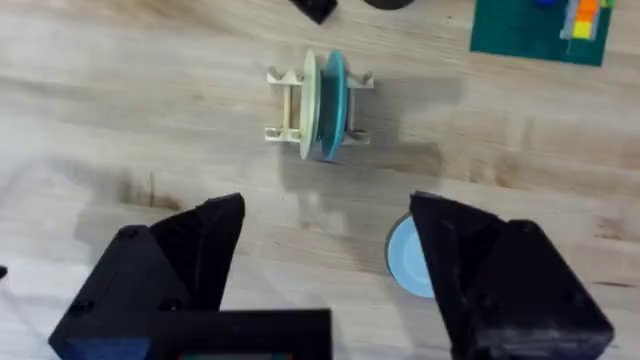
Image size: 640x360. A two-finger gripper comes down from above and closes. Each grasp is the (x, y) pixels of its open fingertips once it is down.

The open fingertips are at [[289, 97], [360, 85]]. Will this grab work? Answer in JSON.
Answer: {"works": true}

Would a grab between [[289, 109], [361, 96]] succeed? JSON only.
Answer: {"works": true}

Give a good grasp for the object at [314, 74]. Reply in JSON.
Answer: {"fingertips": [[294, 105], [354, 106]]}

